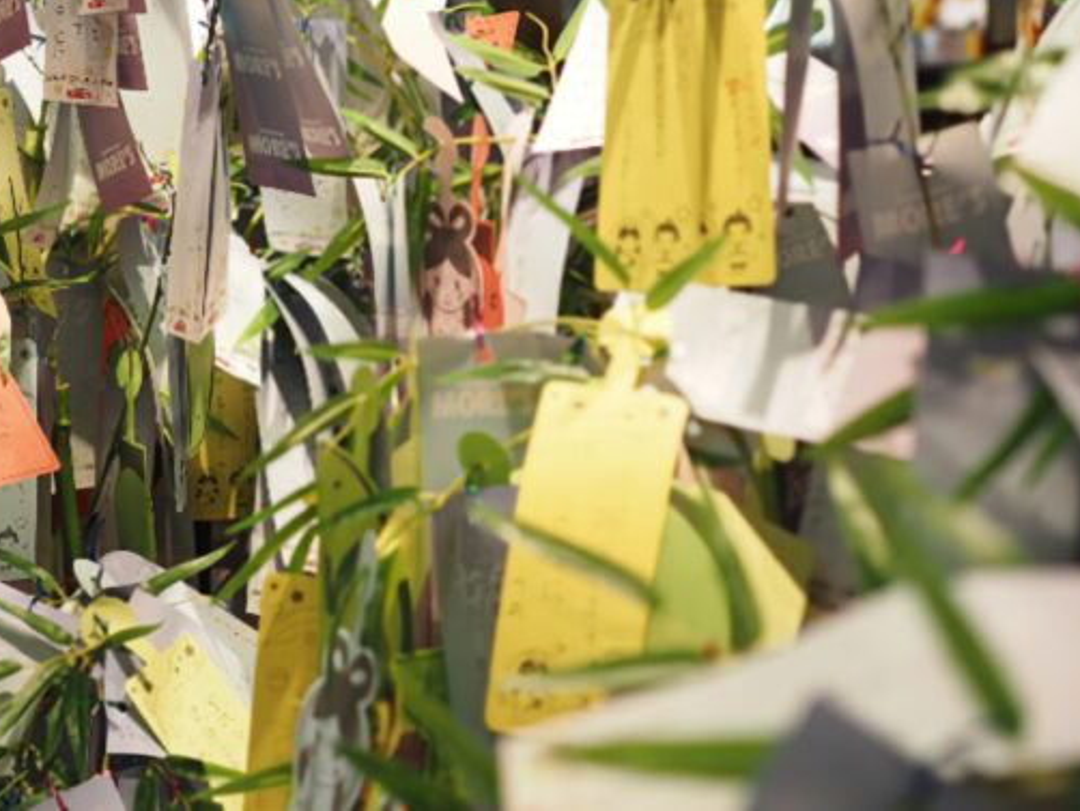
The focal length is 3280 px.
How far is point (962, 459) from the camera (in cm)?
91.0
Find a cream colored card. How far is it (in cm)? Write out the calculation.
Location: (599, 515)
Endpoints: (521, 726), (629, 386)
Size in the image = sqrt((629 - 521)^2 + (726 - 386)^2) = 357 px
Real size ≈ 11.7 cm
Depth = focal length * real size / size in the image = 3280 * 11.7 / 357 = 107.5 cm
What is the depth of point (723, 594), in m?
1.05
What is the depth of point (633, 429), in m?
1.08
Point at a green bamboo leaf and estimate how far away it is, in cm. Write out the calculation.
Location: (678, 756)
Endpoints: (556, 753), (766, 758)
Size in the image = sqrt((766 - 556)^2 + (758 - 753)^2) = 210 px
Real size ≈ 5.5 cm
Depth = focal length * real size / size in the image = 3280 * 5.5 / 210 = 85.9 cm
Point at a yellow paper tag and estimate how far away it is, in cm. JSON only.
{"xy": [689, 119], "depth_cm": 112.6}
